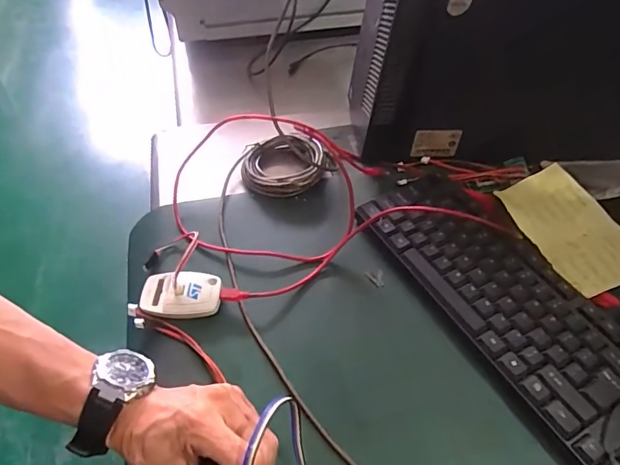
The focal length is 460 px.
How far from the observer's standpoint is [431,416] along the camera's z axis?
39.2 cm

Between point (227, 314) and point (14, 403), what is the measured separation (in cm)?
18.7

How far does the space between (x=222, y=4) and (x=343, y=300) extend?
0.591 m

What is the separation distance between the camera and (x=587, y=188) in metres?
0.547

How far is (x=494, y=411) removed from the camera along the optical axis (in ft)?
1.281

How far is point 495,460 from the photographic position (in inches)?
14.75

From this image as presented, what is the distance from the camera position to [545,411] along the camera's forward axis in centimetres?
37.9

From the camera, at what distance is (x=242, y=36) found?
2.733ft

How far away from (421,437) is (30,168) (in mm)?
2022

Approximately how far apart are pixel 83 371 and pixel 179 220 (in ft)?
0.718

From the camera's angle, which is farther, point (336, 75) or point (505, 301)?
point (336, 75)

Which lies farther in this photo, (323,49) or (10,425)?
(10,425)

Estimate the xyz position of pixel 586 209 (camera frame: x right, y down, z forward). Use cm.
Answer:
(30.3, -2.5, 52.3)

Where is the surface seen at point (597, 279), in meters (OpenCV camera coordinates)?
(0.287, 0.047, 0.474)

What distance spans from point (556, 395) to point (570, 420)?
0.76 inches

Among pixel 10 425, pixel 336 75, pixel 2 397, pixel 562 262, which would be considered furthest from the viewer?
pixel 10 425

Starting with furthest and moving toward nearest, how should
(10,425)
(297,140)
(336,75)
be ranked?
(10,425), (336,75), (297,140)

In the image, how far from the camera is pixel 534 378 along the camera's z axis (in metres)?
0.391

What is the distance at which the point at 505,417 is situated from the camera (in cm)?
38.7

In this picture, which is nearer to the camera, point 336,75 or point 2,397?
point 2,397

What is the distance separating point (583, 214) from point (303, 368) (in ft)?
1.157

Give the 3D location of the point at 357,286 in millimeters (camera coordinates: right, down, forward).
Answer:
(48, 55, 476)

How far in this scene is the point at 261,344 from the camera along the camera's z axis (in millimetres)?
422
